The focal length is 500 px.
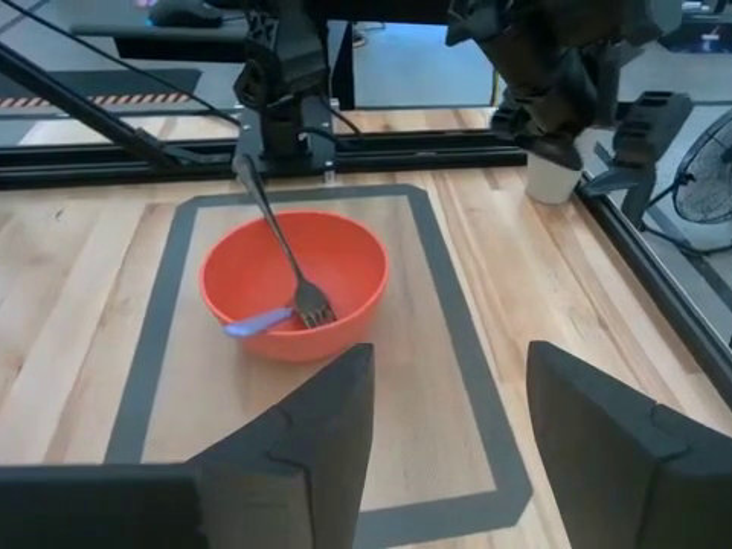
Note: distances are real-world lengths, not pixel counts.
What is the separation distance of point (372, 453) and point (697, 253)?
193.2 centimetres

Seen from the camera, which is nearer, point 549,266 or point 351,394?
point 351,394

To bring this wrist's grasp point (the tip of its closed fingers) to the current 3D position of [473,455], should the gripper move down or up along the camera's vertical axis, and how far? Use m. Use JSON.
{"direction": "down", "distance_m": 0.115}

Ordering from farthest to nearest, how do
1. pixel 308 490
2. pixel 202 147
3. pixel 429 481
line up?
pixel 202 147 > pixel 429 481 > pixel 308 490

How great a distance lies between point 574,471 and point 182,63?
989mm

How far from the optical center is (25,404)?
0.40 m

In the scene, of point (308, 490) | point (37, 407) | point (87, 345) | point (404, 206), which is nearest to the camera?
point (308, 490)

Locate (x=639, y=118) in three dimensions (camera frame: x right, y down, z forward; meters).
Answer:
(0.205, -0.117, 0.350)

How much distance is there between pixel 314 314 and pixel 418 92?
2423 mm

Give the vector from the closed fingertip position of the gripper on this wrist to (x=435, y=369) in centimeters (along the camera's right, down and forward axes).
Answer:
(3.9, 6.2, 30.8)

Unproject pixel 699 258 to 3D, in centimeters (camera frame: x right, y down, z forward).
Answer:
(127.8, -6.2, 177.3)

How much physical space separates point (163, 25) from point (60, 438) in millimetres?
734

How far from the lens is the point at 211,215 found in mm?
584

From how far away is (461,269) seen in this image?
509mm

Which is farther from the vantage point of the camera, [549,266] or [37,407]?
[549,266]

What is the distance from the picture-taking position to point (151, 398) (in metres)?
0.40

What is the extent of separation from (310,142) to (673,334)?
0.47 m

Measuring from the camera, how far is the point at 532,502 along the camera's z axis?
1.084 ft

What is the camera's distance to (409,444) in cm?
36.6

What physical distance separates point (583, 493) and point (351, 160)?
60.1 cm

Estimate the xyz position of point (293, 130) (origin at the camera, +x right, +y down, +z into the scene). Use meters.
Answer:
(-0.086, -0.174, 0.607)

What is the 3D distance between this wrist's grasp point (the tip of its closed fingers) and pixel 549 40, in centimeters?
31.7

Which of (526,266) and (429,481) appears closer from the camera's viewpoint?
(429,481)

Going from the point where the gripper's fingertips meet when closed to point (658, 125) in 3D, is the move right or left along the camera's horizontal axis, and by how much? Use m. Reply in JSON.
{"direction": "right", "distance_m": 0.190}

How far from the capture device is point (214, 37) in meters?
0.86

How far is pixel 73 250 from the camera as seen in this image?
54.0 cm

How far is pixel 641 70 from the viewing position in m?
3.23
